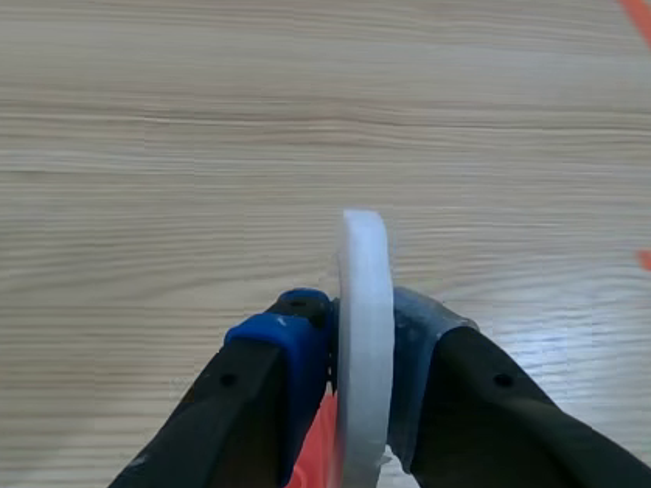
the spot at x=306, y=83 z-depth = 303mm
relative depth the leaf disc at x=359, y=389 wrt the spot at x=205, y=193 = -134mm
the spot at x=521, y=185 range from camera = 281mm
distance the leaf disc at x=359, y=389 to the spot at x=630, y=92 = 297mm
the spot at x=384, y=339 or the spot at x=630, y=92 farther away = The spot at x=630, y=92
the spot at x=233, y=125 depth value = 277mm
